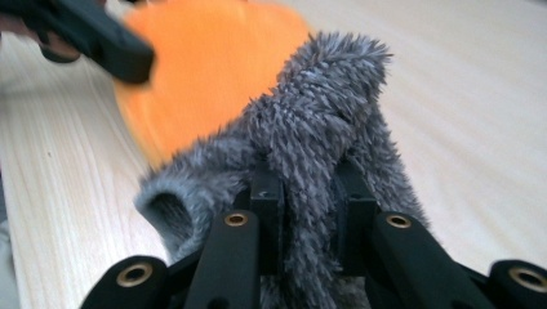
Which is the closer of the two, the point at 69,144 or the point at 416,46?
the point at 69,144

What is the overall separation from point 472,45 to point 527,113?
10.0cm

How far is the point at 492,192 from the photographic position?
0.182 m

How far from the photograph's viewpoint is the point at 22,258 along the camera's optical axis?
16.3 cm

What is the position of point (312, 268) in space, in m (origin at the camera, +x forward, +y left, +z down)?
(0.075, -0.011, 0.031)

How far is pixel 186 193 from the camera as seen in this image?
3.50 inches

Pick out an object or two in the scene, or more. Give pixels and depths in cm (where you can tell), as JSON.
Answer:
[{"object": "ball", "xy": [208, 71]}, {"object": "grey fabric", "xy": [316, 143], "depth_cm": 8.3}]

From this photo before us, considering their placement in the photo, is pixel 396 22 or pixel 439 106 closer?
pixel 439 106

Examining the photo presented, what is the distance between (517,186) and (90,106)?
33.4 cm

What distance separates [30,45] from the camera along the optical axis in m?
0.306

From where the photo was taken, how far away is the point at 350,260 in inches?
2.93

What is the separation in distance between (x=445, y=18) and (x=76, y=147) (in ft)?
1.304

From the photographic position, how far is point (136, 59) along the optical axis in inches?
4.15

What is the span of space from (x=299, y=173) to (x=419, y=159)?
0.154 m

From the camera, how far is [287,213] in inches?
3.18

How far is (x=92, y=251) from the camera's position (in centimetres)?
16.5

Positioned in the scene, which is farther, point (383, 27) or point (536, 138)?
point (383, 27)

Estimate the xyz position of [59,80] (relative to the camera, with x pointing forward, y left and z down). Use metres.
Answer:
(0.268, 0.206, -0.071)
